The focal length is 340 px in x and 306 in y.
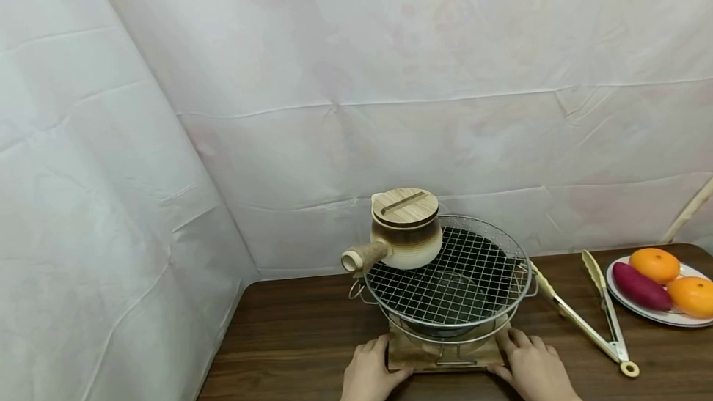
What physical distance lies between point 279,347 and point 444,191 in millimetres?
449

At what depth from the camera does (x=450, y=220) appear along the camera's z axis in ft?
2.068

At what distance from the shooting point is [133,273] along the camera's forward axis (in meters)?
0.468

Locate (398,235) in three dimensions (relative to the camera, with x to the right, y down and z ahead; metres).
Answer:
(0.065, 0.060, 0.515)

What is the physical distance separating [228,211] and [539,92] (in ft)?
1.914

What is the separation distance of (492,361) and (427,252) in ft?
0.713

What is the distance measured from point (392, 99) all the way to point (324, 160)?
0.163 meters

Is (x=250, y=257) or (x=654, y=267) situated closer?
(x=654, y=267)

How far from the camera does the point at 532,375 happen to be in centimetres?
44.0

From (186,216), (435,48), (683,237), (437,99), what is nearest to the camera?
(435,48)

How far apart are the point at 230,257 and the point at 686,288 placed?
0.849 metres

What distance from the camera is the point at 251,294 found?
79.1 centimetres

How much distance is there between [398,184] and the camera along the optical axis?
59.9 centimetres

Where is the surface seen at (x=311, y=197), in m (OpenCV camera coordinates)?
(-0.083, -0.006, 0.643)

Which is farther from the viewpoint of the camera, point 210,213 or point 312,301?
point 312,301

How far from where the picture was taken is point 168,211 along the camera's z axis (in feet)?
1.856

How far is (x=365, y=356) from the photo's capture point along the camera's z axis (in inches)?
20.30

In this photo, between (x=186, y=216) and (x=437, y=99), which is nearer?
(x=437, y=99)

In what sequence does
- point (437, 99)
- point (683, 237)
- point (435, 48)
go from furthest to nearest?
point (683, 237)
point (437, 99)
point (435, 48)

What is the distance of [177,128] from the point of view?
1.722ft

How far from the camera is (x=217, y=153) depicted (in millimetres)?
591

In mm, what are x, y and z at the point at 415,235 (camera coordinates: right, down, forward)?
(91, 60, 515)

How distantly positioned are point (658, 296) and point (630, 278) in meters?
0.046
